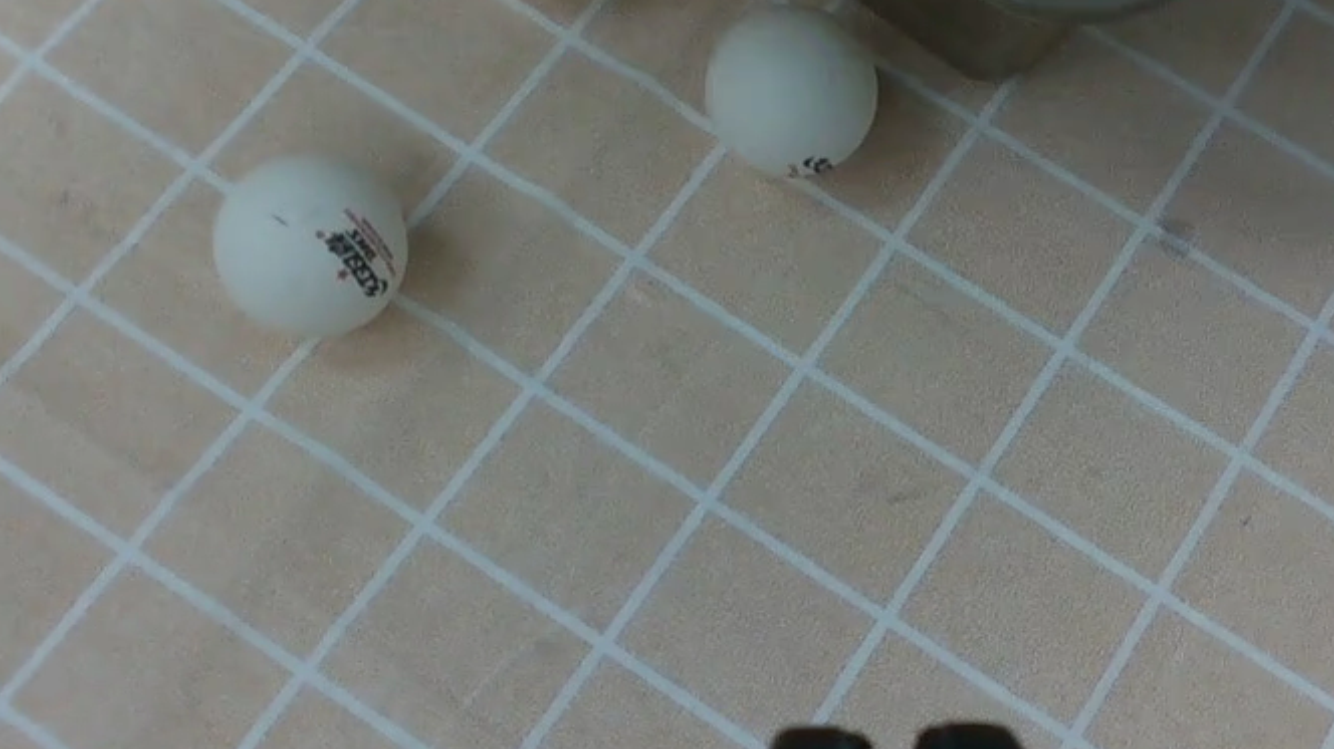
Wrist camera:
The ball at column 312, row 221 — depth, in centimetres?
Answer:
38.1
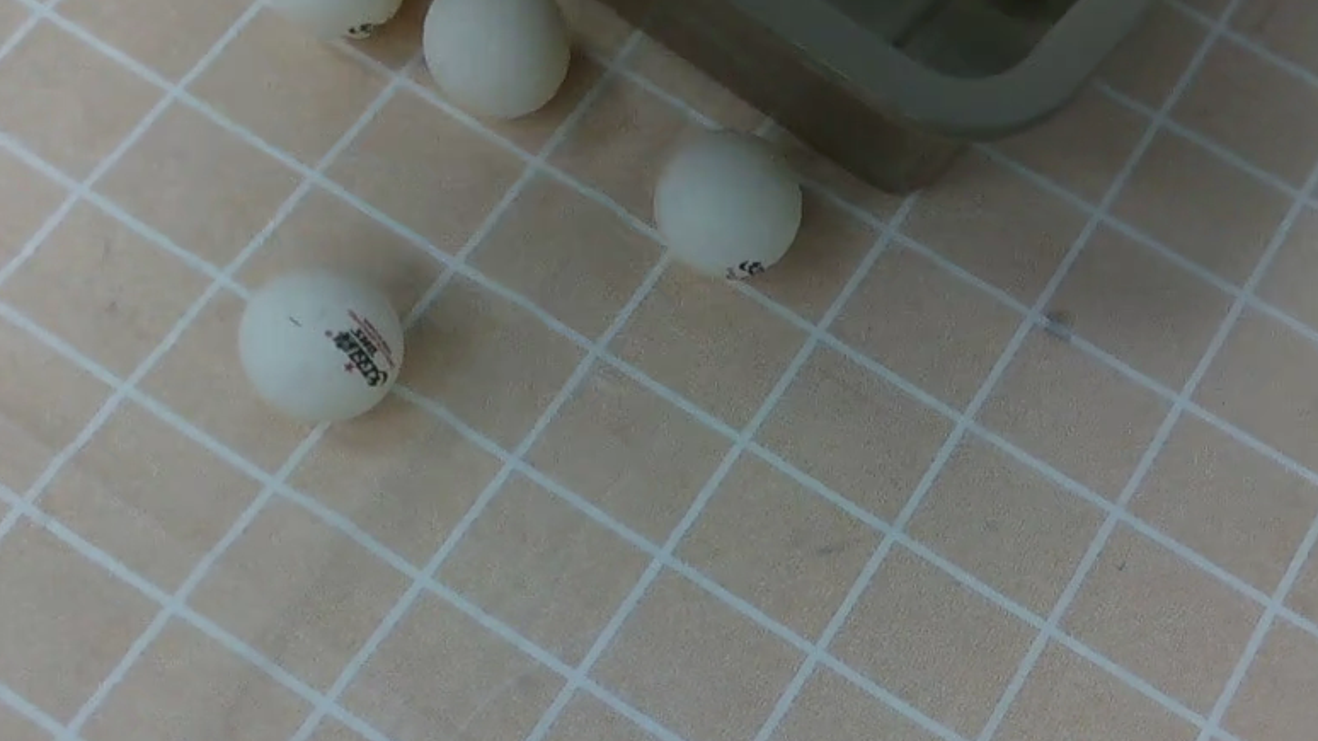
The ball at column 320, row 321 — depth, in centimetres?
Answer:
37.8
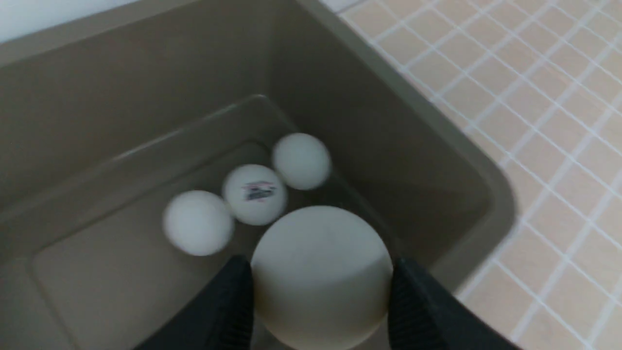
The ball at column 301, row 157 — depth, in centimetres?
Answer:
30.3
